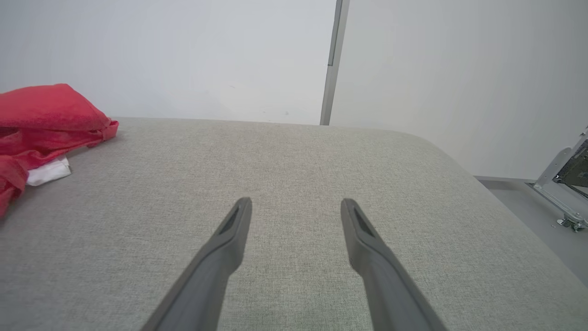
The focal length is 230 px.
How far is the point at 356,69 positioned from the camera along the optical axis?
660 millimetres

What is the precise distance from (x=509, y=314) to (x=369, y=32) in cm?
63.9

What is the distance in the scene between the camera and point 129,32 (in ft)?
1.773

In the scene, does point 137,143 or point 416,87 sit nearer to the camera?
point 137,143

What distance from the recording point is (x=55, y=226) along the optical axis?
0.671 feet

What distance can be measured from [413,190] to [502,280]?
129mm

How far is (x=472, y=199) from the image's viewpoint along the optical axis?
30.9 cm

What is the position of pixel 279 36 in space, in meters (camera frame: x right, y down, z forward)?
(-0.030, -0.320, 0.559)

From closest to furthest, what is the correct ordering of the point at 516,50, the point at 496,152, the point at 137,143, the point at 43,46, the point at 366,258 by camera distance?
1. the point at 366,258
2. the point at 137,143
3. the point at 43,46
4. the point at 516,50
5. the point at 496,152

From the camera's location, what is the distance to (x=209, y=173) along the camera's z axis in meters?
0.284

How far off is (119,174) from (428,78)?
0.782 meters

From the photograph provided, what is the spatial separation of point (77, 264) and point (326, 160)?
0.951ft

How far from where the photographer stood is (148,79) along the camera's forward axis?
0.605 meters

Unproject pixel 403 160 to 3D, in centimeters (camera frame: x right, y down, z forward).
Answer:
(18.3, -0.8, 37.4)

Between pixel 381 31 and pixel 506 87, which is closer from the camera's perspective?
pixel 381 31

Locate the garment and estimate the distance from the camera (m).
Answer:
[41,119], 0.237 m

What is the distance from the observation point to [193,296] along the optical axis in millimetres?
63

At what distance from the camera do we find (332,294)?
0.593 feet
